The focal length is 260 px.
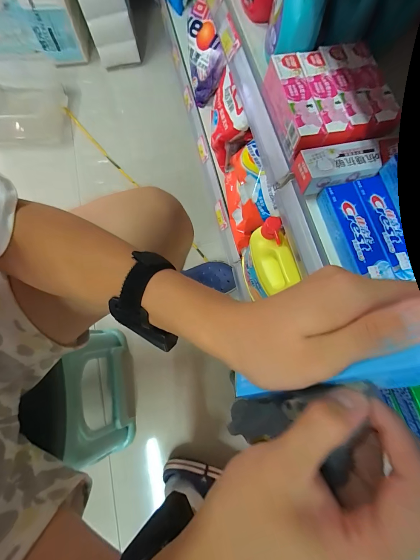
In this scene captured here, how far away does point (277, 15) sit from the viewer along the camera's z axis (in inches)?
15.21

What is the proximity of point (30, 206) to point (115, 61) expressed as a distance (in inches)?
48.69

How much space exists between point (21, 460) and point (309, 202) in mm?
548

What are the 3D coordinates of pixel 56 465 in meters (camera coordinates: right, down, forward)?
(-0.234, 0.282, 0.392)

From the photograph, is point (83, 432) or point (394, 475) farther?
point (83, 432)

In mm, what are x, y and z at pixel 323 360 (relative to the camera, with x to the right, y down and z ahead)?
(62, 44, 141)

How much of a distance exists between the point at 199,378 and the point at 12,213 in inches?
28.11

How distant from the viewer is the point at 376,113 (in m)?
0.347

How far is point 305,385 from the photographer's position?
15.5 centimetres

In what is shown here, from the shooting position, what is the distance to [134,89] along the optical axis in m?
1.223

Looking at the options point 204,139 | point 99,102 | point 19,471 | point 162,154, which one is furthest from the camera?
point 162,154

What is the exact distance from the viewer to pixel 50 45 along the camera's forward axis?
1.044 m

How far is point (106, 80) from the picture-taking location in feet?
3.866

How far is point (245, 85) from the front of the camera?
52.5cm

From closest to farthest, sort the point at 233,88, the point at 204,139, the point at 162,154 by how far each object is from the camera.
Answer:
the point at 233,88 < the point at 204,139 < the point at 162,154

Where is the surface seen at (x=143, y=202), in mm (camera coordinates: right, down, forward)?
(-81, -95, 315)

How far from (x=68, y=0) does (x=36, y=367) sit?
126.7 centimetres

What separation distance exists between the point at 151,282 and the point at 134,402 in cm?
65.0

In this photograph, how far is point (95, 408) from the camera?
70.8 cm

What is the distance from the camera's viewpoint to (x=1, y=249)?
228 millimetres

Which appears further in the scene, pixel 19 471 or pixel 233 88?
pixel 233 88

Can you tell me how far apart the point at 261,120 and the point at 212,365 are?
68.0 cm

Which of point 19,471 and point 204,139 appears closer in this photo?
point 19,471
